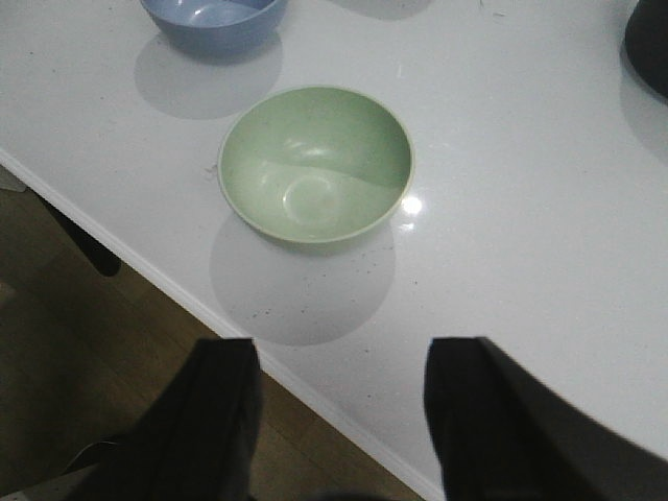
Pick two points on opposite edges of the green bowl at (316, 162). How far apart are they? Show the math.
Actual size ≈ 12.8 cm
Edge pixels: (218, 164), (411, 164)
Size in pixels = 411 - 218 = 193 px
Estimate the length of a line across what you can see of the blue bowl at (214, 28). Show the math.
Actual size ≈ 9.7 cm
Edge pixels: (159, 28), (275, 28)
Size in pixels = 275 - 159 = 116 px
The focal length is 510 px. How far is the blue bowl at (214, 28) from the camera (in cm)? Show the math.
Distance from the camera = focal length * actual size / size in pixels = 510 * 9.7 / 116 = 42.6 cm
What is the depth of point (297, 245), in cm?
33.0
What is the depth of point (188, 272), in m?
0.374
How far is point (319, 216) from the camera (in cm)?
38.4
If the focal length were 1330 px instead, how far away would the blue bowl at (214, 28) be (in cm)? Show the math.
Distance from the camera = focal length * actual size / size in pixels = 1330 * 9.7 / 116 = 111.2 cm
